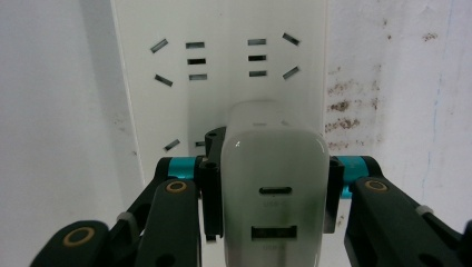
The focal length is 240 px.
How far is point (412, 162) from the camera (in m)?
0.152
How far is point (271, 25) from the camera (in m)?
0.098
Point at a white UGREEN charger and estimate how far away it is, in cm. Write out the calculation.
Pixel: (274, 152)
Opposite edges: (222, 184), (326, 184)
Size in pixels = 326 - 222 = 104 px
True size ~ 3.0 cm
Depth = focal length * true size / size in pixels = 240 * 3.0 / 104 = 6.9 cm
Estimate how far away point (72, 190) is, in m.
0.141
